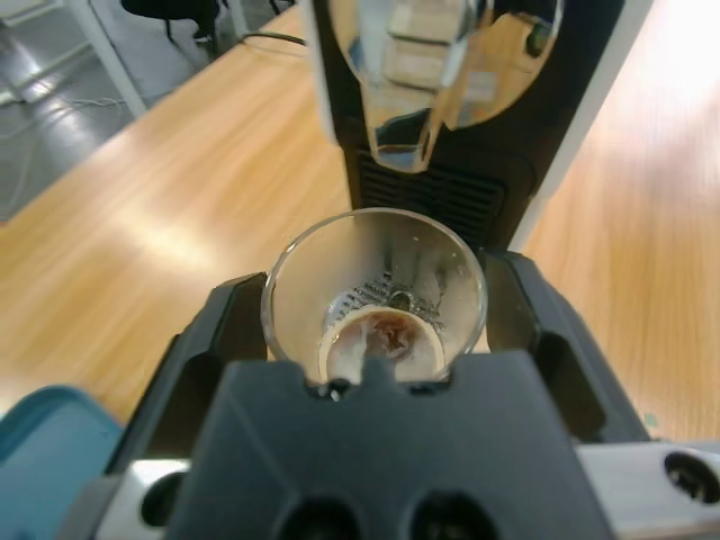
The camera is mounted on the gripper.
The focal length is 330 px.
Q: Does the spot at pixel (666, 415) appear deeper in the image than the chrome spout at (419, 107)? (Y/N)
A: Y
Q: I want to know how far the black drip grille at (428, 197) is from the camera.
A: 15.6 centimetres
Q: Which has the larger distance to the camera, the spot at pixel (597, 84) or the spot at pixel (10, 484)?
A: The spot at pixel (10, 484)
Q: What's the camera's distance to the spot at pixel (195, 129)?
A: 35.4 centimetres
Q: Now find how far the black drip grille at (428, 197) is from the chrome spout at (419, 107).
A: 6.5 centimetres
